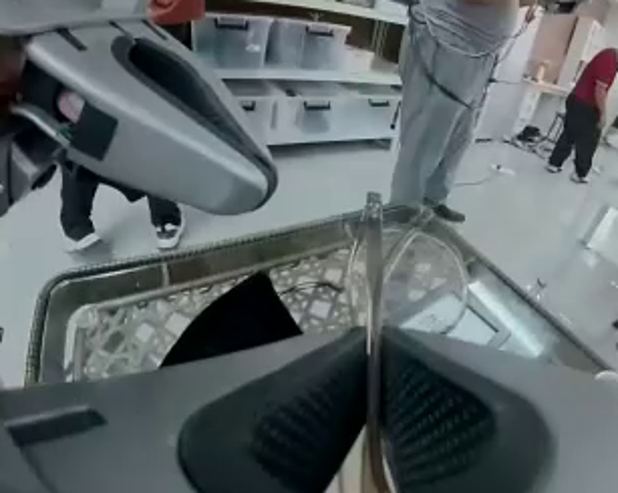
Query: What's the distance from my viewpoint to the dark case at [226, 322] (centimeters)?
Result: 32.5 cm
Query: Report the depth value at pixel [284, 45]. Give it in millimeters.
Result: 1453 mm
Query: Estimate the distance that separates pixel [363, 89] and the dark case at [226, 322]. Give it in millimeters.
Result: 1980 mm
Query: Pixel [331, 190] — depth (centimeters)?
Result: 175.1 cm
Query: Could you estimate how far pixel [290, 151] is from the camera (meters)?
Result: 2.052 m
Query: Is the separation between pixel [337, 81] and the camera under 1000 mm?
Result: no
